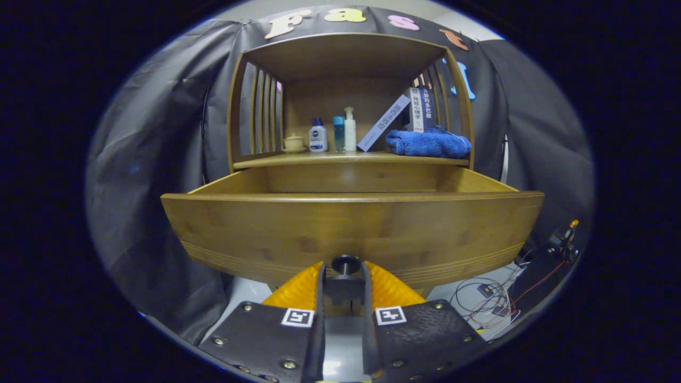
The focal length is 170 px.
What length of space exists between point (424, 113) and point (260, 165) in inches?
18.98

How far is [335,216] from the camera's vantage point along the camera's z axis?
0.145 m

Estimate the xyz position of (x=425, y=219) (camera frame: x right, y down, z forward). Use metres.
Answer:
(0.071, 0.021, 0.142)

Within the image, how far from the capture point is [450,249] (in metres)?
0.153

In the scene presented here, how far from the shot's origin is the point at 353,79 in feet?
1.782

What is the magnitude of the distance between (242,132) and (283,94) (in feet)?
0.853

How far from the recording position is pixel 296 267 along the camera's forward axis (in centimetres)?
16.7

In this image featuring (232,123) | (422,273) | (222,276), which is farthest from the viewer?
(222,276)

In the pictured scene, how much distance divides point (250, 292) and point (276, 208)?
89.9 centimetres

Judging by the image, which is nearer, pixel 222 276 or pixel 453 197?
pixel 453 197

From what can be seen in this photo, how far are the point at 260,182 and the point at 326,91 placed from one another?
489 millimetres

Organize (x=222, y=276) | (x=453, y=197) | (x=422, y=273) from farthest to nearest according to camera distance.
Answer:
(x=222, y=276) → (x=422, y=273) → (x=453, y=197)

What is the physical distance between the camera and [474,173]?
0.870 feet

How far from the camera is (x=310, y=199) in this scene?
14.3 cm

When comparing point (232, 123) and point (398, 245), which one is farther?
point (232, 123)

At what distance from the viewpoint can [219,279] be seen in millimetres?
605

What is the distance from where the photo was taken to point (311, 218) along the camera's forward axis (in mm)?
147

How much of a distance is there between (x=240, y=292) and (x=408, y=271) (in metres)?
0.952

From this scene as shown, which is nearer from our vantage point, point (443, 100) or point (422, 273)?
point (422, 273)

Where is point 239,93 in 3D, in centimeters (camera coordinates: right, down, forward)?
(-25.8, -29.5, 29.0)

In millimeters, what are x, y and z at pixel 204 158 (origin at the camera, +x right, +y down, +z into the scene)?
(-610, -202, 553)

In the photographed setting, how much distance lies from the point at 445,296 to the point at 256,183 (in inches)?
38.83

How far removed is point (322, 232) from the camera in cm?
15.1
